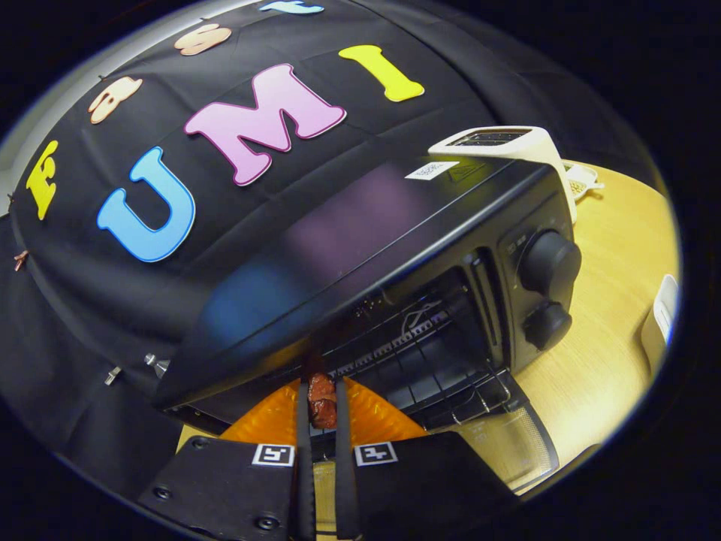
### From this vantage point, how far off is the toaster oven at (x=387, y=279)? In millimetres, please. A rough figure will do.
84 millimeters

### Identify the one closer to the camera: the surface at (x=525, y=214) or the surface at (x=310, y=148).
the surface at (x=525, y=214)

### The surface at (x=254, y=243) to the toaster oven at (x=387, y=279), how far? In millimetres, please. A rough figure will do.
581 millimeters

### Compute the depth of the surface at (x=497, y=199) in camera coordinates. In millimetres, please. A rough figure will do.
86 millimeters

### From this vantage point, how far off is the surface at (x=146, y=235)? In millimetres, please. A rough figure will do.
482 millimeters

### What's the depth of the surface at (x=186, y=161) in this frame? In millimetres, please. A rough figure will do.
458 millimeters

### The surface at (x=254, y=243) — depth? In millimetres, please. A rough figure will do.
587 millimeters

